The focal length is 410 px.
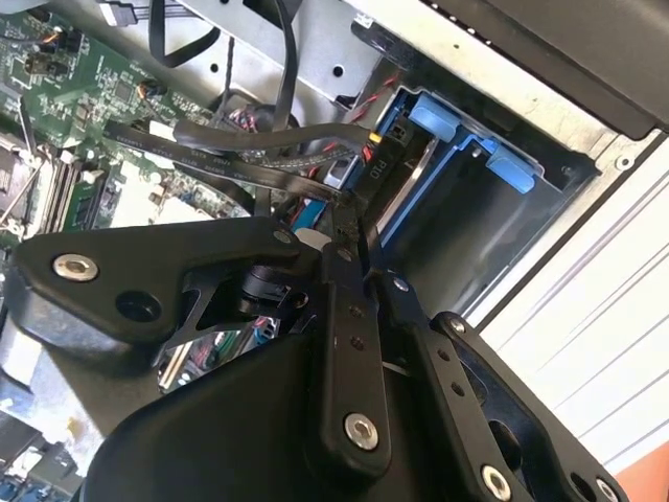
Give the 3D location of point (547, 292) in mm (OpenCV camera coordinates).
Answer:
(168, 33, 324)

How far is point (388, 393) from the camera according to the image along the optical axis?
0.275 feet

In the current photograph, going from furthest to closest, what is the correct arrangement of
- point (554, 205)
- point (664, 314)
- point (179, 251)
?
point (664, 314) → point (554, 205) → point (179, 251)

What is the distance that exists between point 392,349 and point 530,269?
0.234 feet

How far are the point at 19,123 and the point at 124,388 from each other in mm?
343

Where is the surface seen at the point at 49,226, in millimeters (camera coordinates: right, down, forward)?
(-237, -20, 342)

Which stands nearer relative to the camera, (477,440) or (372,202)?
(477,440)

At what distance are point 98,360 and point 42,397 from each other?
0.043ft

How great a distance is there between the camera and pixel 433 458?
0.07 meters

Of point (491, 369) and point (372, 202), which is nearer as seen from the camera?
point (491, 369)

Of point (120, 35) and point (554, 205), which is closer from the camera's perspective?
point (554, 205)

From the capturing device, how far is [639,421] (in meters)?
0.36

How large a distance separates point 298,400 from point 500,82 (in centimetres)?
10.4

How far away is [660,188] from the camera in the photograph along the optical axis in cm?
28.2

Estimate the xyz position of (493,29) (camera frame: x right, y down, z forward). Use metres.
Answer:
(0.045, -0.062, 0.114)

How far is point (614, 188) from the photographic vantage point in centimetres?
12.7

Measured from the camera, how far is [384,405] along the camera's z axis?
7.2 centimetres

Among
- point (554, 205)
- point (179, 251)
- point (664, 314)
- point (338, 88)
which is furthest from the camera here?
point (664, 314)

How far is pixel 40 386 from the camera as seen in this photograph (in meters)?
0.07

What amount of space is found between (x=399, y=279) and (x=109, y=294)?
81 millimetres

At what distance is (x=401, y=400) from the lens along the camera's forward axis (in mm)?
83

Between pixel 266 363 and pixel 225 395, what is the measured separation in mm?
12

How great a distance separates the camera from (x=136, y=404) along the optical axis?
6.6cm
